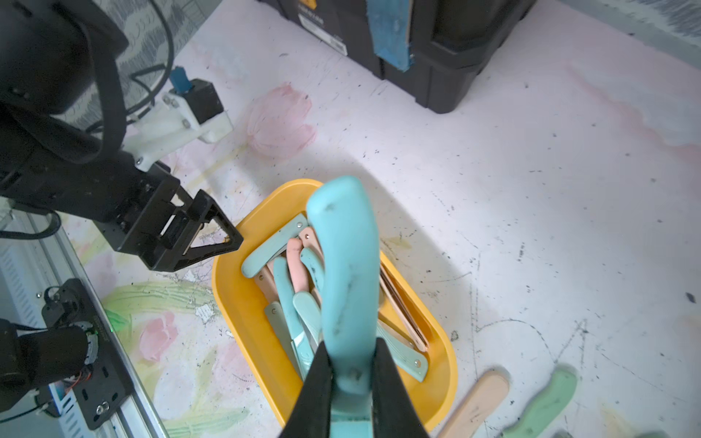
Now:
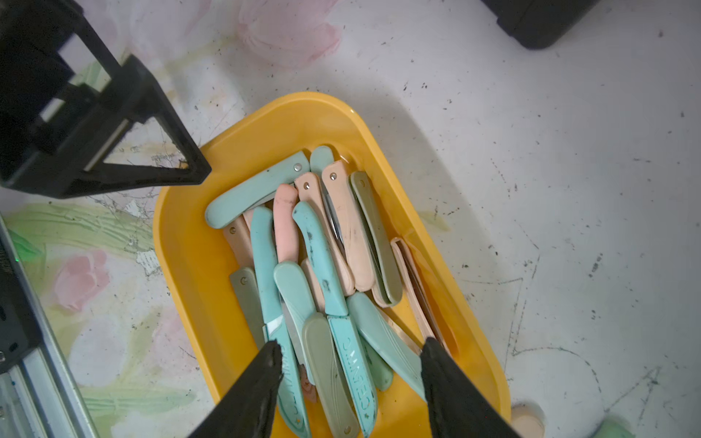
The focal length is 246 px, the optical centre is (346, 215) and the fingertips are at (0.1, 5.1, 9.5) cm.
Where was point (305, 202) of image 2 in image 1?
[307, 247]
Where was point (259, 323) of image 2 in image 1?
[288, 340]
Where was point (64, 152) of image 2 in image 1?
[176, 246]
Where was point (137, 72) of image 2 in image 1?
[205, 199]
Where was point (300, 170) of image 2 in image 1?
[301, 226]
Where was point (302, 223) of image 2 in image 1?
[307, 262]
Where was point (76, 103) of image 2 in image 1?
[178, 221]
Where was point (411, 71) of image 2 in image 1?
[366, 143]
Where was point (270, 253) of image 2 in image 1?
[289, 287]
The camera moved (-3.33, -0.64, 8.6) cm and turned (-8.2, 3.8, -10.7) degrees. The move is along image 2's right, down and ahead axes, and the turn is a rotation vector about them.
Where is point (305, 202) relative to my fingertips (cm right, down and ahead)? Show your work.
In image 1: (307, 247)
Lens distortion: small
Without the rotation = (307, 247) rotated by (8.2, -3.8, 10.7) degrees = (288, 203)
Parallax in x = 288 - 305 = -17 px
Pixels from centre = 288 - 346 = -58 px
Depth = (focal length * move right - pixels from centre * move ahead) / parallax = (246 * (-3.33) - (-58) * 8.6) / (-17) = (-819.18 - (-498.8)) / (-17) = -320.38 / (-17) = 18.8 cm
Right of the camera = (x - centre x) * depth / focal length = (305 - 346) * 18.8 / 246 = -3.1 cm
Down from the camera = (y - centre y) * depth / focal length = (202 - 215) * 18.8 / 246 = -1.0 cm
Offset = (right, down, depth) - fingertips = (-3.1, -1.0, 18.8) - (0.1, 5.1, 9.5) = (-3.2, -6.1, 9.3) cm
Between the fingers? no
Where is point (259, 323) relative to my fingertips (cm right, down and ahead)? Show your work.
In image 1: (288, 340)
Lens distortion: small, but non-square pixels can throw off triangulation
Depth ≈ 19.4 cm
Right of the camera ≈ -6.9 cm
Down from the camera ≈ 8.0 cm
Offset = (right, down, depth) - fingertips = (-6.9, 8.0, 19.4) - (0.1, 5.1, 9.5) = (-7.0, 2.9, 9.9) cm
Between the fingers? no
